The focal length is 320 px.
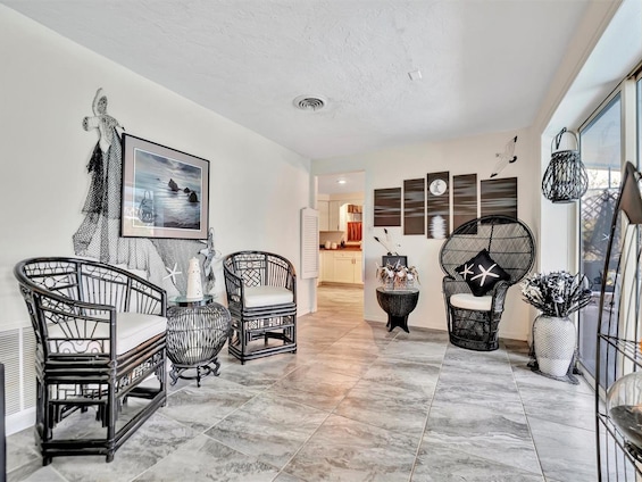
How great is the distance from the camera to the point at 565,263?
9.90ft

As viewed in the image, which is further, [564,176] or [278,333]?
[278,333]

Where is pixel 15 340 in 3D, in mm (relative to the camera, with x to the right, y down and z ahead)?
(-1729, 562, 1742)

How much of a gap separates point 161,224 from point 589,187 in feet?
11.1

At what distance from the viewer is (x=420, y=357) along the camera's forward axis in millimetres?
2983

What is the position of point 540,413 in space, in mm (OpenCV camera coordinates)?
(1359, 1069, 1995)

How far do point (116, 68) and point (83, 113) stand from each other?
451mm

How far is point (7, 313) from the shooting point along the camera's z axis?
1725 millimetres

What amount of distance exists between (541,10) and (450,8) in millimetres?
505

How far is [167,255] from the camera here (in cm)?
269

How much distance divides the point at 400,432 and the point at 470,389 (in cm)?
85

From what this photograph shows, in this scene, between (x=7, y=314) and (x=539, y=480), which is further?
(x=7, y=314)

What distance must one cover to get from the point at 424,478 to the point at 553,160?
240 cm

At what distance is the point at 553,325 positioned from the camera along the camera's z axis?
2524 millimetres

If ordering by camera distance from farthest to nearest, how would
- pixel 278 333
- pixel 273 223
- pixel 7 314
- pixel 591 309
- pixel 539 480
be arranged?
pixel 273 223
pixel 278 333
pixel 591 309
pixel 7 314
pixel 539 480

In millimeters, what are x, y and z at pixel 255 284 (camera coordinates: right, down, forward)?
(-762, 502, 3611)

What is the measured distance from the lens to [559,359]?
8.22ft

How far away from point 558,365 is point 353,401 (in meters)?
1.69

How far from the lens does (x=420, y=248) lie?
4.11 m

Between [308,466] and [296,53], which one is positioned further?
[296,53]

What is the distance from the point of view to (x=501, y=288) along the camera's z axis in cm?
308

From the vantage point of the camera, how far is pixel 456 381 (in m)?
2.46

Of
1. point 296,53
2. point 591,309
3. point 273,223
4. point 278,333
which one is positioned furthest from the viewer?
point 273,223
